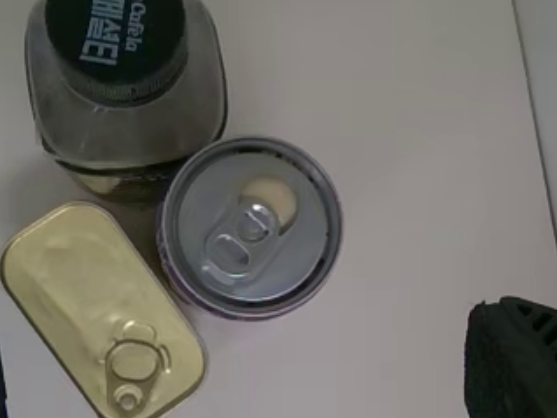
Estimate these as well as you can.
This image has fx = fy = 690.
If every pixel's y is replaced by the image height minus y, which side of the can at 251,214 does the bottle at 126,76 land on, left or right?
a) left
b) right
a)
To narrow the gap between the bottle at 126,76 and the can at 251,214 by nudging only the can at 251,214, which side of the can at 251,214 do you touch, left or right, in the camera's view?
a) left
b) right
b)
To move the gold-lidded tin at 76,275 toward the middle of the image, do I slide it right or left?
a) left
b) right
b)
